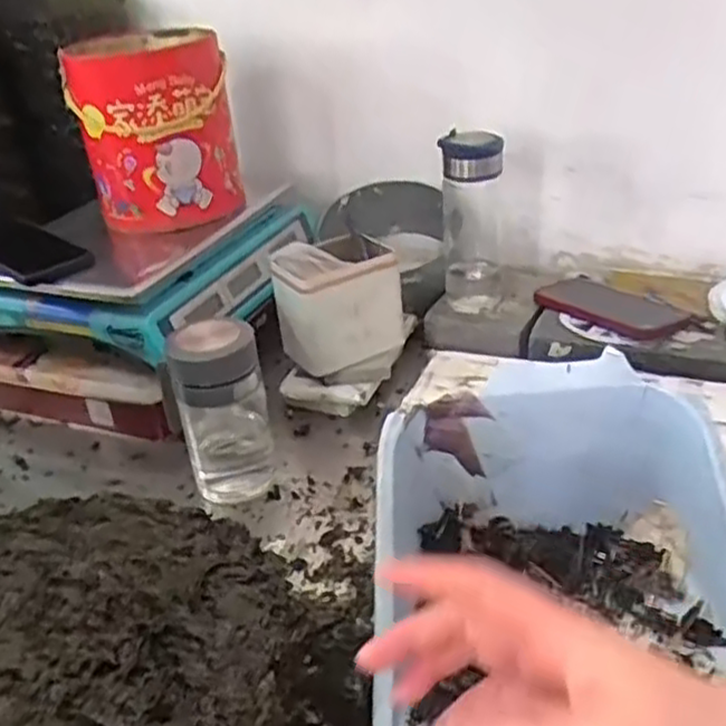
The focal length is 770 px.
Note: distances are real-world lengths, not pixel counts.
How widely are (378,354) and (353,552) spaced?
248mm

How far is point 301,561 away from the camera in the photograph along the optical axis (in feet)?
2.138

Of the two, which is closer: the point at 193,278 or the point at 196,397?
the point at 196,397

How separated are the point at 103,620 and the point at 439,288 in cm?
67.6

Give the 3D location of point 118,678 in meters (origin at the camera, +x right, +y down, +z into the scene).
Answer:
(-0.107, 0.138, 0.340)

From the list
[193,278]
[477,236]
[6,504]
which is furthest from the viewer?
[477,236]

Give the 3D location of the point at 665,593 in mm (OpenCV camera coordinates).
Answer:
(222, 170, 570)

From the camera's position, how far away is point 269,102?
1.174 meters

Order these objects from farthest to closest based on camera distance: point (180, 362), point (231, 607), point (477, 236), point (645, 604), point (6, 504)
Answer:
point (477, 236) → point (6, 504) → point (180, 362) → point (645, 604) → point (231, 607)

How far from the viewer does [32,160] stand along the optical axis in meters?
1.110

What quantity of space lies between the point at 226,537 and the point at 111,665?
9.4cm

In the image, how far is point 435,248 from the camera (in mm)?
1143

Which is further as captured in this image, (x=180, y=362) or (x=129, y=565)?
(x=180, y=362)

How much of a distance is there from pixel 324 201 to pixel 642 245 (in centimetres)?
50.8

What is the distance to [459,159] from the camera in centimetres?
86.5

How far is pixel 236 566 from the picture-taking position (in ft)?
1.294

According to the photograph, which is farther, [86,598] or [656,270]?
[656,270]

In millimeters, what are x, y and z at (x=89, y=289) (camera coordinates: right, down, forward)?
(-273, -73, 774)

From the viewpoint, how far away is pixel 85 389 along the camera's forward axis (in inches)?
32.58

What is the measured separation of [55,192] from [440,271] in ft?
1.954

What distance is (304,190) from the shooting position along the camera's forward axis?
1262 millimetres

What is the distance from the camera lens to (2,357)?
890mm

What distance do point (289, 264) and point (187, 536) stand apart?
1.404 feet
